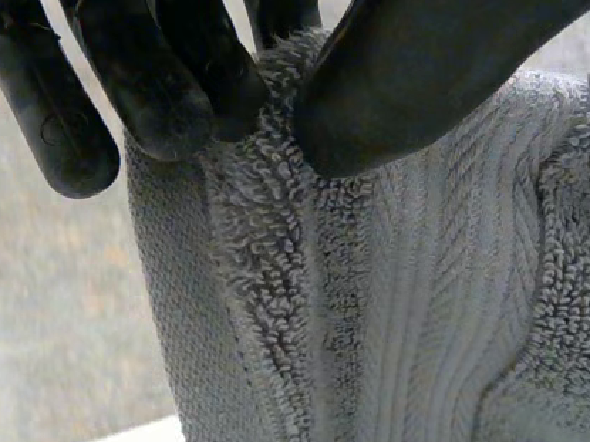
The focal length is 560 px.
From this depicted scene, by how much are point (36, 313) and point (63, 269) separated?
55 millimetres

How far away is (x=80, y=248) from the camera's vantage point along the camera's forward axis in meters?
0.603

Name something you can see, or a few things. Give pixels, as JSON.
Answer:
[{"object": "towel", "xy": [414, 326]}]

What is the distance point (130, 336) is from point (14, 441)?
0.161m

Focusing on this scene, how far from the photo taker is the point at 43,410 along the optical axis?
59.2 centimetres

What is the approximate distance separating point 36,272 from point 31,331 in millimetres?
65

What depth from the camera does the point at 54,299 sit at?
0.595 meters

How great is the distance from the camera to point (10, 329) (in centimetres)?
58.2

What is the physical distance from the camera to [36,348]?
590 millimetres

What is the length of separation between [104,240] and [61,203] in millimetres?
62

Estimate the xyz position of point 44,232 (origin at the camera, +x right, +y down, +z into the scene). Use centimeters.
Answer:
(-27.5, 1.3, 59.2)

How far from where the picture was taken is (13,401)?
58.3 centimetres

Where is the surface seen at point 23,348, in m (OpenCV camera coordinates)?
(-0.293, 0.139, 0.586)

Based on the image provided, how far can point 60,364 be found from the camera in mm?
597

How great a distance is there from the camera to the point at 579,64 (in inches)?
31.52
